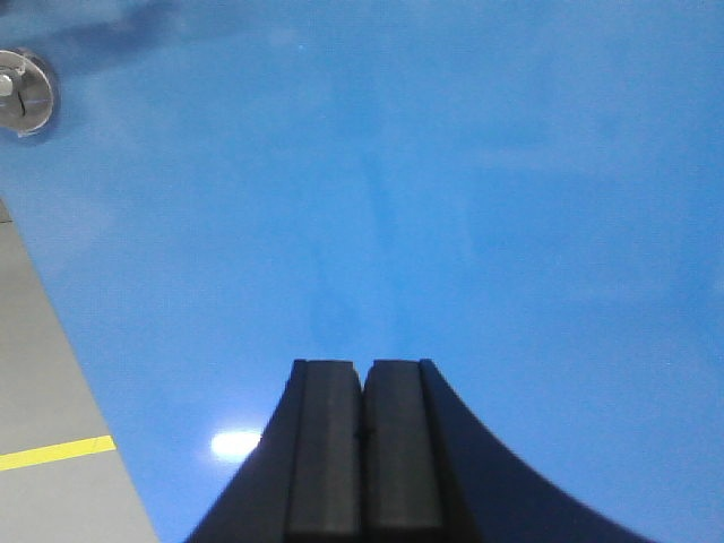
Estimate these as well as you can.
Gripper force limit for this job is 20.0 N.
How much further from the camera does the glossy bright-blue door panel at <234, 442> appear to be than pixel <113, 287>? Close to 79 millimeters.
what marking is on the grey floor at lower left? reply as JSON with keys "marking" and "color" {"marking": "stripe", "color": "yellow"}
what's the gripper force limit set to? 20.0 N
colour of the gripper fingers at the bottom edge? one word black
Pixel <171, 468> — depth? Somewhere near 553 millimeters.
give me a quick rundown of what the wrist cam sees A smooth, shiny blue panel fills most of the view, with a round metal fitting at its upper left and a bright light reflection near the bottom. Dark gripper fingers come in from the bottom edge. A bit of grey floor with a yellow line shows at lower left.
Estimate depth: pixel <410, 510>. The camera is 78 millimeters from pixel <410, 510>.
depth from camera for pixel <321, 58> Around 371 millimeters.
